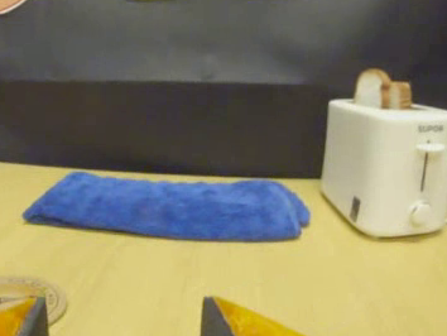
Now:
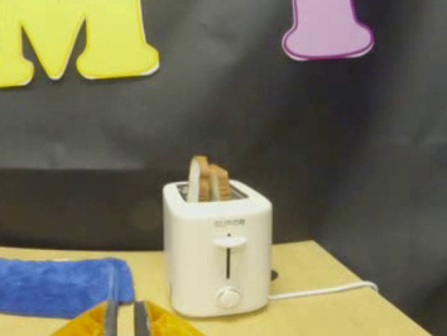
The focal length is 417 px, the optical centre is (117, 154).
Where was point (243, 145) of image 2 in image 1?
[403, 67]
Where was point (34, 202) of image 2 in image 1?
[178, 122]
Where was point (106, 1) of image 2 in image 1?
out of view
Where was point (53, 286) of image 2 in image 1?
[222, 206]
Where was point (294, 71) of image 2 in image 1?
[446, 1]
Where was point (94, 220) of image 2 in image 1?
[242, 142]
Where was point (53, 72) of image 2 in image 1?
out of view
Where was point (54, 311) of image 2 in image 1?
[235, 233]
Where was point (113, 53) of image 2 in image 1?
out of view
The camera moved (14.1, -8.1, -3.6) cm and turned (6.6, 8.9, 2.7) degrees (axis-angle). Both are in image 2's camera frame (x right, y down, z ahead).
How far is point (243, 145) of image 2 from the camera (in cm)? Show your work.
In image 1: (403, 67)
Lens distortion: too large to triangulate
Estimated depth ≈ 61.9 cm
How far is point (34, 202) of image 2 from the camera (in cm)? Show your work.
In image 1: (178, 122)
Lens distortion: too large to triangulate
Estimated depth ≈ 73.6 cm
